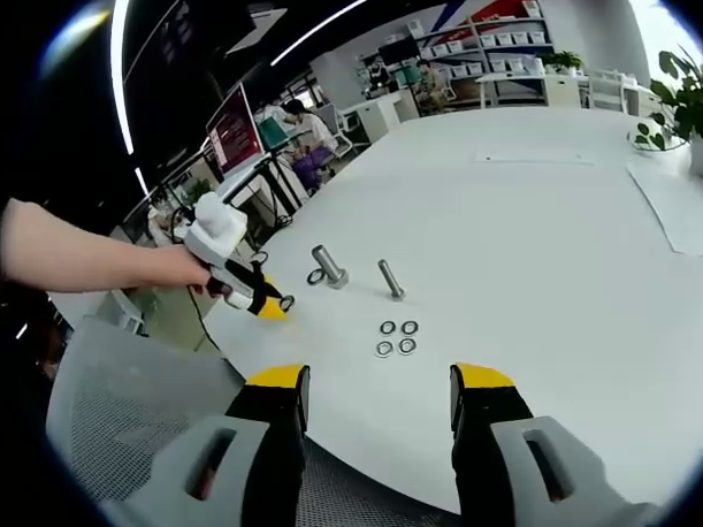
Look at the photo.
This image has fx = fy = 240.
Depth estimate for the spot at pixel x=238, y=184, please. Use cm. 58.3 centimetres
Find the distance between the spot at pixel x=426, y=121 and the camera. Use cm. 89.0 centimetres
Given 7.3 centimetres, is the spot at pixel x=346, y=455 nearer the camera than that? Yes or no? No
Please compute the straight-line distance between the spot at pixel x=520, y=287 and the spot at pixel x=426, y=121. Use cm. 94.4 centimetres
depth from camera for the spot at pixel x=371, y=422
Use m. 0.191 metres
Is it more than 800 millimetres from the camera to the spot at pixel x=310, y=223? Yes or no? No
